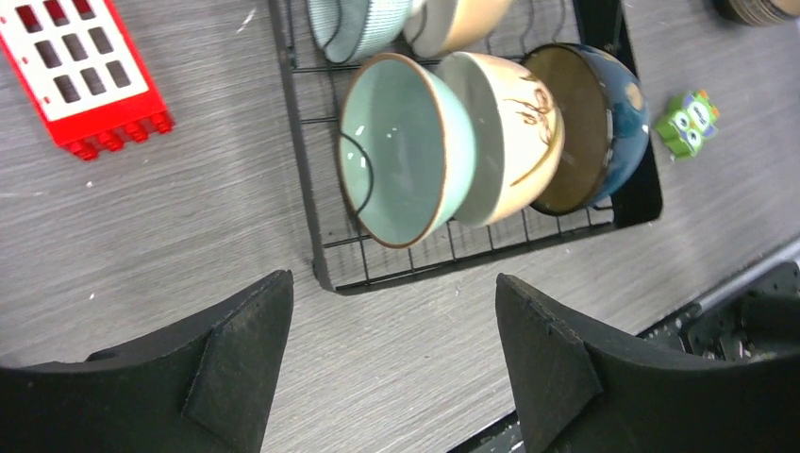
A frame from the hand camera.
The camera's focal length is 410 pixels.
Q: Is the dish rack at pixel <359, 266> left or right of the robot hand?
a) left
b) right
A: a
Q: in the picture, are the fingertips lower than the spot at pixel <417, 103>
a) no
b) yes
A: b
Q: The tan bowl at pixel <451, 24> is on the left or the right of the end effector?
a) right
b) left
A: a
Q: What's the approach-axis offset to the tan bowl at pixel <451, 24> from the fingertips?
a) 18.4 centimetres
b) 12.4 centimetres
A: a
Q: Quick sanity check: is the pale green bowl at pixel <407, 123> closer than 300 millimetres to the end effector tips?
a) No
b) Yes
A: b
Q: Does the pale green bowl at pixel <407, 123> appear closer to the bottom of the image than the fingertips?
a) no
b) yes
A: a
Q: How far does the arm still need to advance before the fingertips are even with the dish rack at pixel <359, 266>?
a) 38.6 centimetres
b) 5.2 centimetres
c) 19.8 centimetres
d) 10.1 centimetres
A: d
